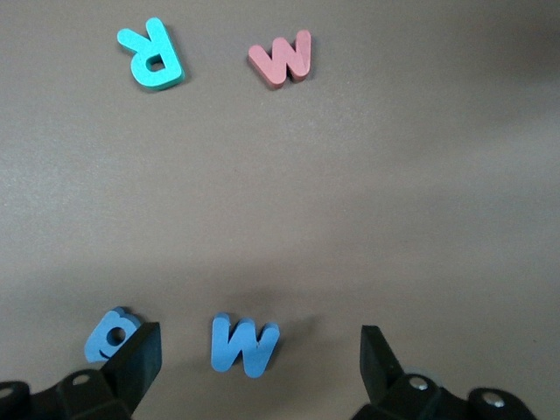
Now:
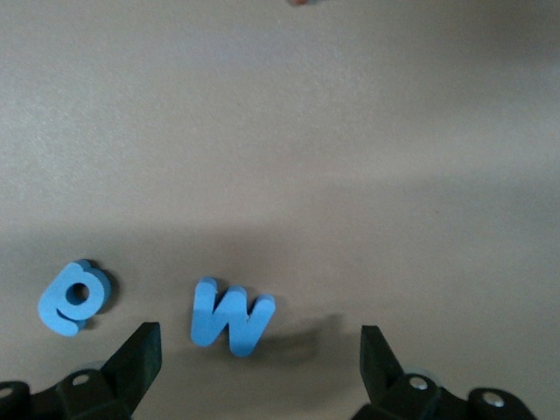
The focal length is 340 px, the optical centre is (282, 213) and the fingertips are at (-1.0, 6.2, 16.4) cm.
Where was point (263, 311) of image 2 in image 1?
[270, 337]
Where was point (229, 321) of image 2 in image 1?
[242, 348]
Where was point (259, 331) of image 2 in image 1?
[268, 354]
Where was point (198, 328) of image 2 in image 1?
[216, 356]
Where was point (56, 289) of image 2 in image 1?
[98, 334]
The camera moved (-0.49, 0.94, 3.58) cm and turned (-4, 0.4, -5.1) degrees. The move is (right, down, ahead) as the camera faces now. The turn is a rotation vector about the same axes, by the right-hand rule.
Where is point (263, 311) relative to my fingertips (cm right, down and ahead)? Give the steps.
In image 1: (270, 337)
Lens distortion: small
Without the rotation = (270, 337) rotated by (4, -0.4, 5.1) degrees = (258, 309)
Shift in x = 258 - 263 = -5 px, too small to triangulate
Depth ≈ 16.0 cm
Right of the camera = (x - centre x) × depth / focal length = (263 - 282) × 16.0 / 340 = -0.9 cm
Down from the camera = (y - centre y) × depth / focal length = (311 - 213) × 16.0 / 340 = 4.6 cm
Offset = (right, down, depth) - fingertips = (-0.9, 4.6, 16.0) - (-1.0, 6.2, 16.4) = (0.1, -1.6, -0.4) cm
Would the fingertips close on that exact spot? maybe
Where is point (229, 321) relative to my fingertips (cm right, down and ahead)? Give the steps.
In image 1: (242, 348)
Lens distortion: small
Without the rotation = (242, 348) rotated by (4, -0.4, 5.1) degrees = (230, 317)
Shift in y = 317 - 321 = -4 px, too small to triangulate
Depth ≈ 15.9 cm
Right of the camera = (x - centre x) × depth / focal length = (229 - 282) × 15.9 / 340 = -2.5 cm
Down from the camera = (y - centre y) × depth / focal length = (321 - 213) × 15.9 / 340 = 5.1 cm
Offset = (right, down, depth) - fingertips = (-2.5, 5.1, 15.9) - (-1.0, 6.2, 16.4) = (-1.5, -1.1, -0.5) cm
Would the fingertips close on that exact spot? maybe
